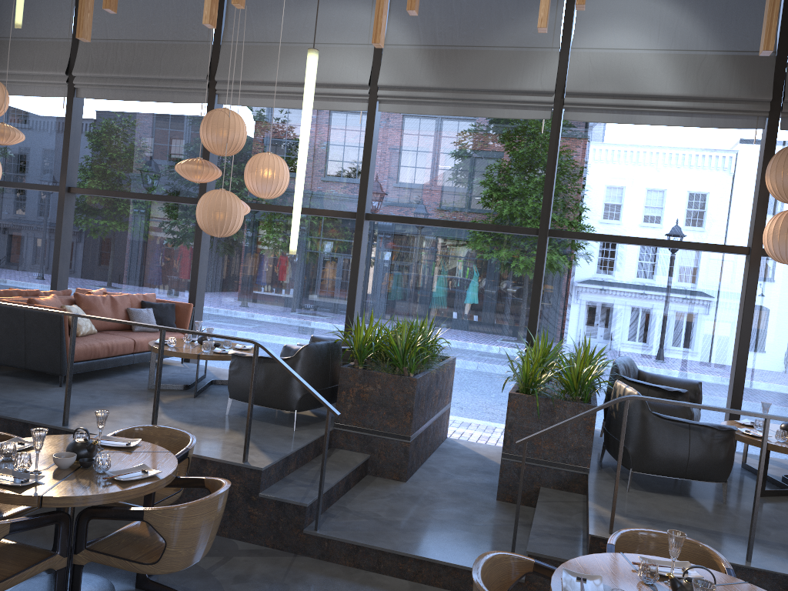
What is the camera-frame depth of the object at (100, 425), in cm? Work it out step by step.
Edge pixels: (100, 409), (100, 451)
Real size parallel to the image plane ≈ 24.6 cm
Size in pixels = 451 − 409 = 42 px
Focal length ≈ 680 px
Distance from the camera = focal length × real size ÷ size in pixels = 680 × 24.6 ÷ 42 = 398.3 cm
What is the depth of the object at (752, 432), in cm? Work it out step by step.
Edge pixels: (738, 430), (772, 435)
Real size parallel to the image plane ≈ 27.8 cm
Size in pixels = √((772 − 738)² + (435 − 430)²) = 34 px
Distance from the camera = focal length × real size ÷ size in pixels = 680 × 27.8 ÷ 34 = 556.0 cm
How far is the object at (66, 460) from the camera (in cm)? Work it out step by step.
Edge pixels: (53, 458), (76, 458)
Real size parallel to the image plane ≈ 12.4 cm
Size in pixels = 76 − 53 = 23 px
Distance from the camera = focal length × real size ÷ size in pixels = 680 × 12.4 ÷ 23 = 366.6 cm
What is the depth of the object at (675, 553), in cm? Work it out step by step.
Edge pixels: (669, 529), (672, 578)
Real size parallel to the image plane ≈ 21.6 cm
Size in pixels = √((672 − 669)² + (578 − 529)²) = 49 px
Distance from the camera = focal length × real size ÷ size in pixels = 680 × 21.6 ÷ 49 = 299.8 cm
